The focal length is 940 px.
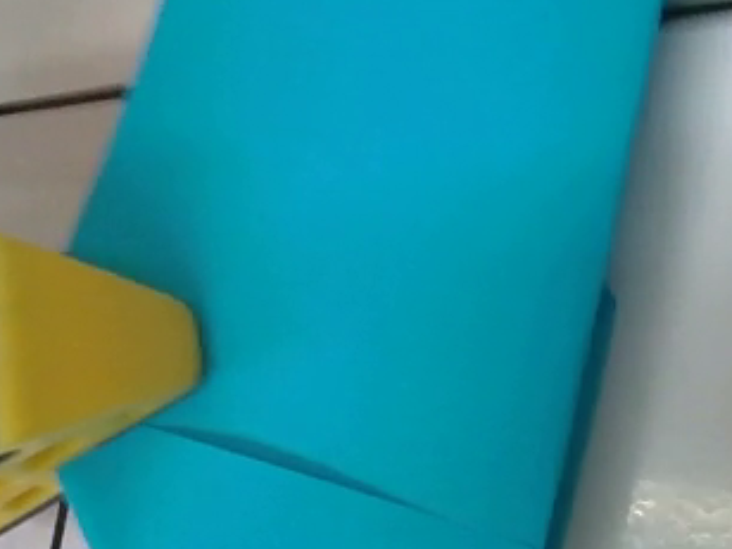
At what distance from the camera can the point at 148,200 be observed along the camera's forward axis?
179 millimetres

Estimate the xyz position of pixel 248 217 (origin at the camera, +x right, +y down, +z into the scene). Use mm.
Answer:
(-21, -10, 167)

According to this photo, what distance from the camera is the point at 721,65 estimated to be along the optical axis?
142 millimetres

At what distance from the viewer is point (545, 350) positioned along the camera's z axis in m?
0.138

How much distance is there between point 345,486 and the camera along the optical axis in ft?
0.472

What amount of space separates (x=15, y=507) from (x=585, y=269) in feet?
0.336

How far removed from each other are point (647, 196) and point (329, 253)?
50 millimetres

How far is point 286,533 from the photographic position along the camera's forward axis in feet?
0.476

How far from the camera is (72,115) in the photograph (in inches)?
9.80

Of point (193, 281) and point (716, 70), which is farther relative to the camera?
point (193, 281)

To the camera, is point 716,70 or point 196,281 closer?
point 716,70

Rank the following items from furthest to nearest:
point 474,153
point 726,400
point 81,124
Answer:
point 81,124 > point 474,153 > point 726,400

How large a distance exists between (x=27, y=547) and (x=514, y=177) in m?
0.152

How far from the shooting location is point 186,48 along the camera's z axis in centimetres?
18.8

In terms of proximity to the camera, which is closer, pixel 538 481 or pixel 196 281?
pixel 538 481

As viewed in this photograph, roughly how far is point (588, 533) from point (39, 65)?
8.06 inches

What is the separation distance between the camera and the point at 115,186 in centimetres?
18.4

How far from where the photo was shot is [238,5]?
184mm

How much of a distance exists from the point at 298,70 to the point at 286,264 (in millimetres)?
37

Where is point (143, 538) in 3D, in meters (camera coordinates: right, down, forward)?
(-0.038, 0.045, 0.154)

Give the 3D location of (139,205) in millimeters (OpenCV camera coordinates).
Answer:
(-44, -13, 179)

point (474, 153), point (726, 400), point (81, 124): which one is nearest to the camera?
point (726, 400)
